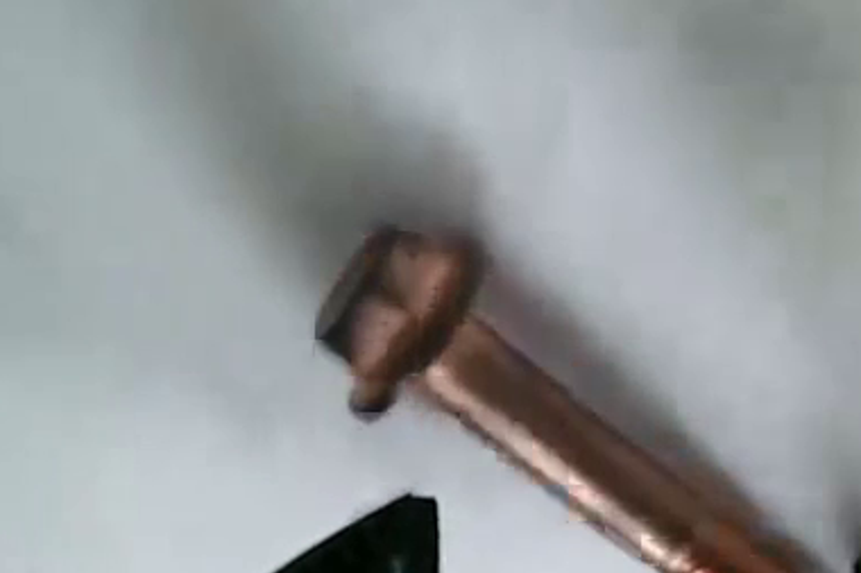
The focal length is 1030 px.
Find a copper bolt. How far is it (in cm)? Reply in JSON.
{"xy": [565, 456], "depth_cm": 11.6}
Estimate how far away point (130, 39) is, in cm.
10.6
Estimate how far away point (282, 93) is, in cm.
10.3
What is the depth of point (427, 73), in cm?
9.6
